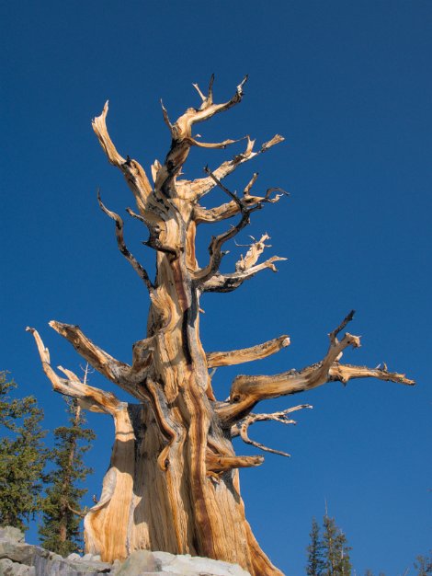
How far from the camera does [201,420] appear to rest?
494cm

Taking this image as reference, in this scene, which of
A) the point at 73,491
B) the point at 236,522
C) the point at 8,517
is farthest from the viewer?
the point at 73,491

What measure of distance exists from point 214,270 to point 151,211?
61.2 inches

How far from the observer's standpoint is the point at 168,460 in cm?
480

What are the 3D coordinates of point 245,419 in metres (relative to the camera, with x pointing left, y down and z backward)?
(-0.32, 1.42, -6.08)

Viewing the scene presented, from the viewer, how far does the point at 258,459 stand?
15.0ft

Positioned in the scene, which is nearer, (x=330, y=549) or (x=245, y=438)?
(x=245, y=438)

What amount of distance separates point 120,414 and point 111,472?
0.60 m

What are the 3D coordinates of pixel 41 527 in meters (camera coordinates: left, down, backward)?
(4.13, 5.68, -13.31)

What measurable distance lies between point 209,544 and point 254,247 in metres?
3.99

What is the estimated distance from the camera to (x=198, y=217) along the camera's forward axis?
689 centimetres

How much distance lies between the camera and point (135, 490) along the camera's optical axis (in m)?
5.21

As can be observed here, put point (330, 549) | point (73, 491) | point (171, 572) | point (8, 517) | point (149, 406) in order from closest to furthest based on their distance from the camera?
point (171, 572) < point (149, 406) < point (8, 517) < point (73, 491) < point (330, 549)

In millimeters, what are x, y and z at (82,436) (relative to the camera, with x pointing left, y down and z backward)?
(3380, 3752, -14180)

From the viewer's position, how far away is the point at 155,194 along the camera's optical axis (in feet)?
21.1

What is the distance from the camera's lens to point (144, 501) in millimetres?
5074

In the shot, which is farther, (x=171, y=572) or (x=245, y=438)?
(x=245, y=438)

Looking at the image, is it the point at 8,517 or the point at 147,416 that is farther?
the point at 8,517

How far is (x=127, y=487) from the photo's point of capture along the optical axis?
205 inches

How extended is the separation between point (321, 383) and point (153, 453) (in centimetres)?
174

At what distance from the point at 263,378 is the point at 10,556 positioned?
2.58 meters

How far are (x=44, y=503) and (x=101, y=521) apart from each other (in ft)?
23.1

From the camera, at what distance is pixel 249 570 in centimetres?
443
